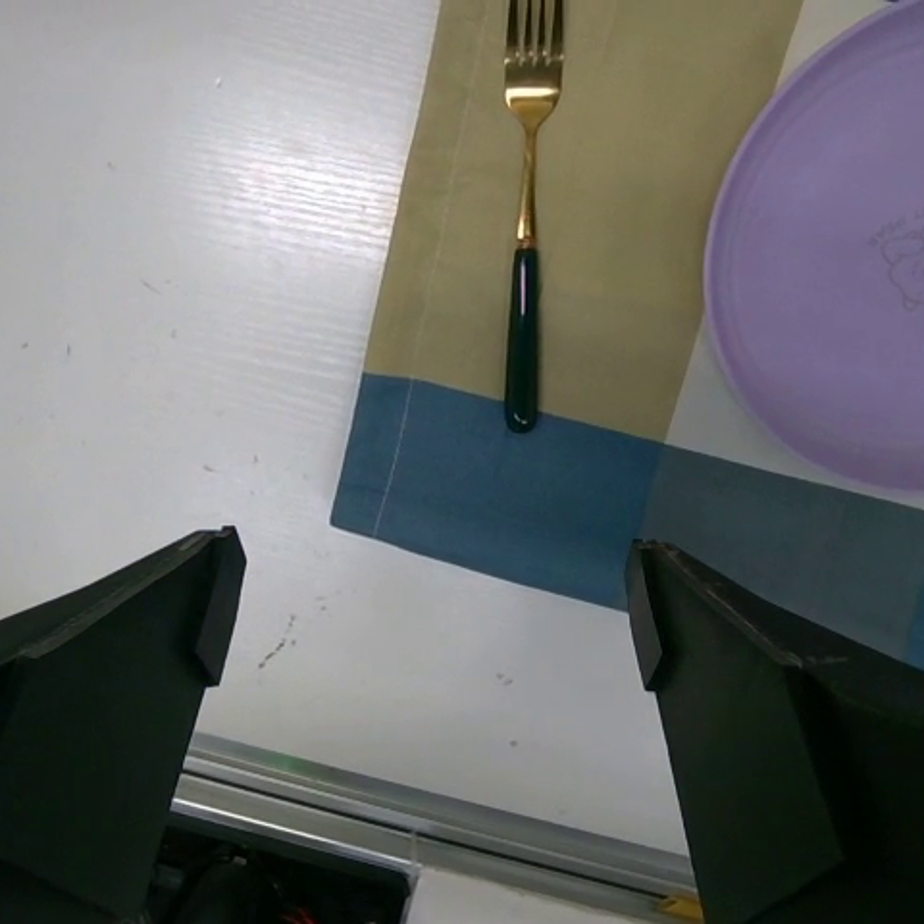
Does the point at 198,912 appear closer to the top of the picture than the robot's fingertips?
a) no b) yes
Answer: a)
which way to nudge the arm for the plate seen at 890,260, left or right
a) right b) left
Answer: a)
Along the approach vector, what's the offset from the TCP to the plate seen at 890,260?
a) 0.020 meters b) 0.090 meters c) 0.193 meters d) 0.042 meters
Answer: c)
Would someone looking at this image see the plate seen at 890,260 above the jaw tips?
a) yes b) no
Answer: a)
